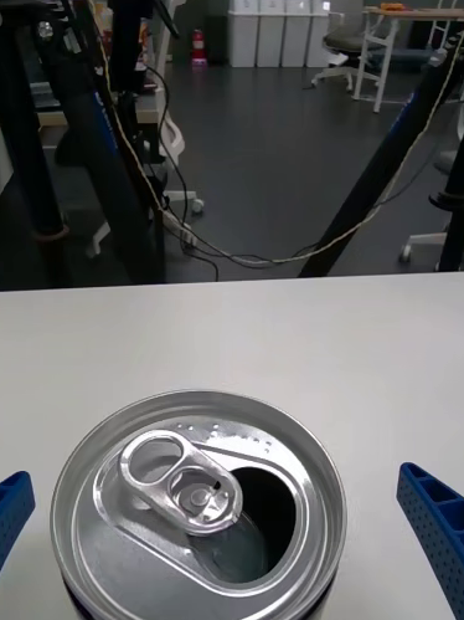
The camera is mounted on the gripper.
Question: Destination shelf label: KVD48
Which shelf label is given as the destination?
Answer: KVD48

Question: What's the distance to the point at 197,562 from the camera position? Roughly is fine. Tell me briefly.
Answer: Somewhere near 0.08 meters.

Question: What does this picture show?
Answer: An opened metal drink can stands on a white table between two blue gripper fingers, with office chairs, black poles and a dark floor in the background.

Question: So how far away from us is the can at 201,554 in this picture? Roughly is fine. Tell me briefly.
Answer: About 0.08 meters.

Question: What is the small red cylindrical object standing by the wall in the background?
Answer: A fire extinguisher

